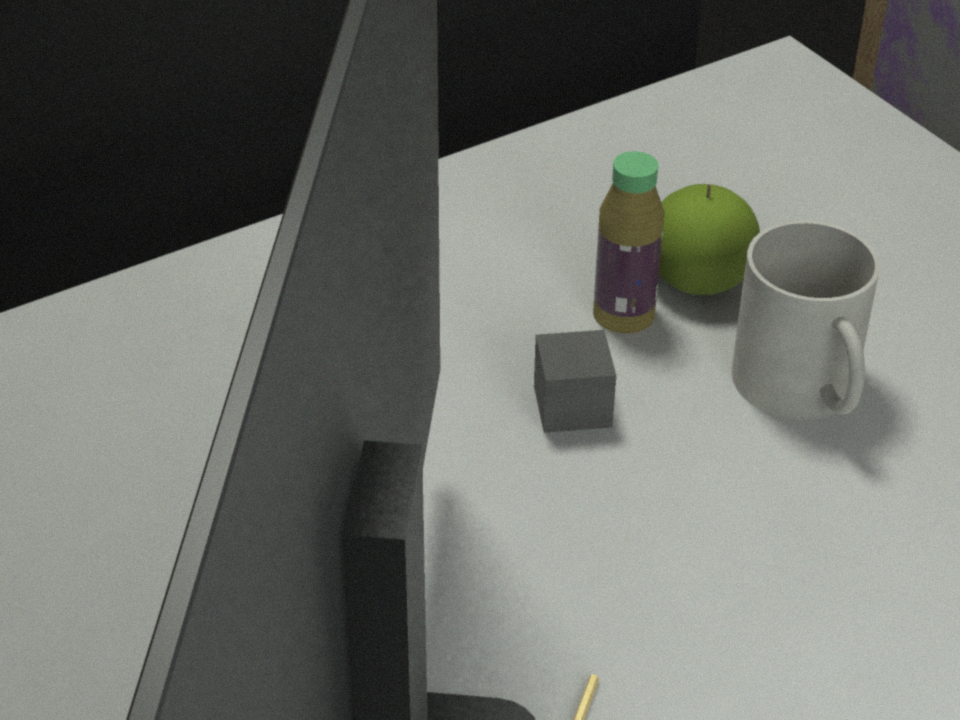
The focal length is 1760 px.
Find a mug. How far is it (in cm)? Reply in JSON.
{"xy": [803, 334], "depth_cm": 112.4}
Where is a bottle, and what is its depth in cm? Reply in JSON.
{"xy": [629, 246], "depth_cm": 118.7}
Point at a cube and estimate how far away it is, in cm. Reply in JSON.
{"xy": [574, 381], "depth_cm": 113.4}
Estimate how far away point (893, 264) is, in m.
1.299
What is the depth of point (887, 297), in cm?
127.0
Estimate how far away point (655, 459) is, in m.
1.142
